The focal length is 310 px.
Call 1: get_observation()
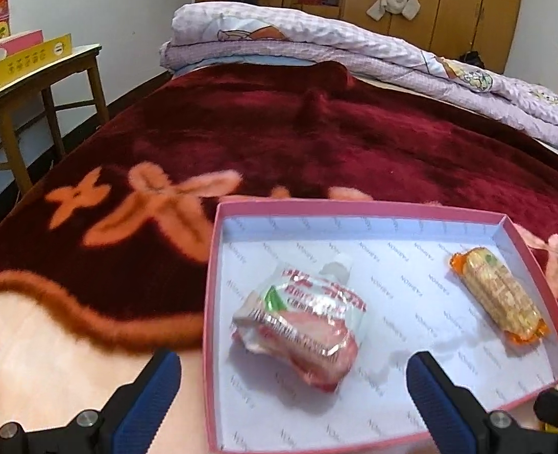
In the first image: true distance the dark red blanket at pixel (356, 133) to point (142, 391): 45.2 cm.
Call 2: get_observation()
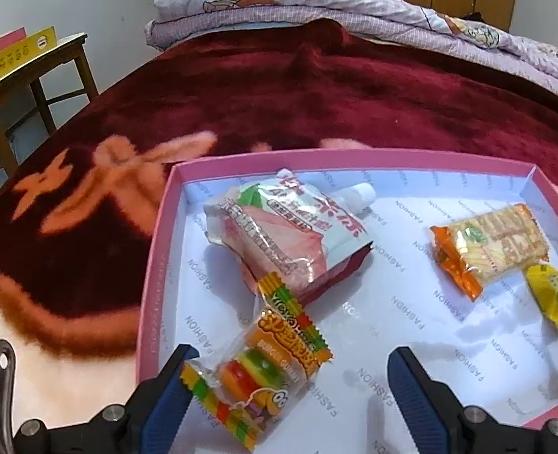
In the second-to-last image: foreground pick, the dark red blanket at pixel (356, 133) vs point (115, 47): The dark red blanket at pixel (356, 133).
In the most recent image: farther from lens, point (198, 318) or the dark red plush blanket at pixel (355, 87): The dark red plush blanket at pixel (355, 87).
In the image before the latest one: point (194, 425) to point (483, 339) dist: 21.7 cm.
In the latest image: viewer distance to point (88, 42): 139.8 cm.
